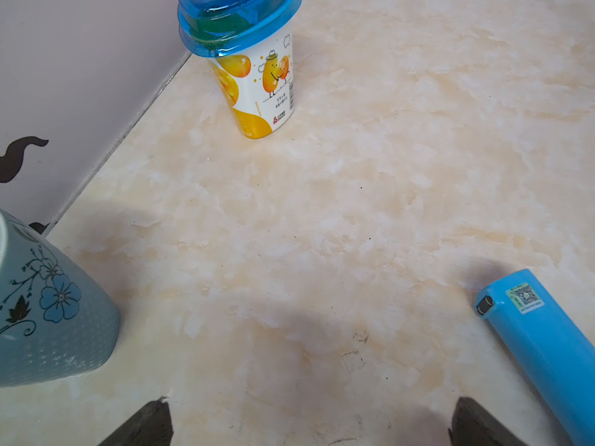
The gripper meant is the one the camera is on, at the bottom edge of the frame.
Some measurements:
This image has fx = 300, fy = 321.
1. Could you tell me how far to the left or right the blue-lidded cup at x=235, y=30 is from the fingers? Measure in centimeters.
4.9 cm left
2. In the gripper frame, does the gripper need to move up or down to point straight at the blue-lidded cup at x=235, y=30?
up
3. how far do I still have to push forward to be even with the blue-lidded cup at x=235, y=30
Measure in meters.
roughly 0.191 m
